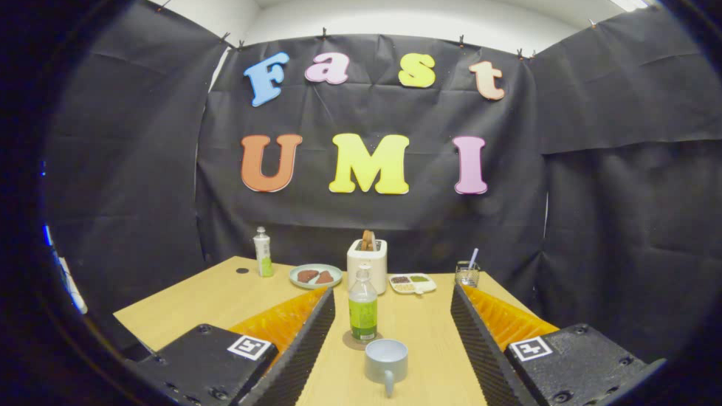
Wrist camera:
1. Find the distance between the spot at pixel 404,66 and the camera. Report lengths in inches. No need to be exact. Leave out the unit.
40
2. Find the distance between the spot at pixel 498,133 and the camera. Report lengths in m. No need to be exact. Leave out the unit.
0.95
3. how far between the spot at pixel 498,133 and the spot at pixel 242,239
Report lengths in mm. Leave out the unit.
1377
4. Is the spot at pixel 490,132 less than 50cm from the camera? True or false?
false
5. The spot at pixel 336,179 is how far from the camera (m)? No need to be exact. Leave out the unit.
1.05
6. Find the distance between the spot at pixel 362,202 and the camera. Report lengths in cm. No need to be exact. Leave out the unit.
103
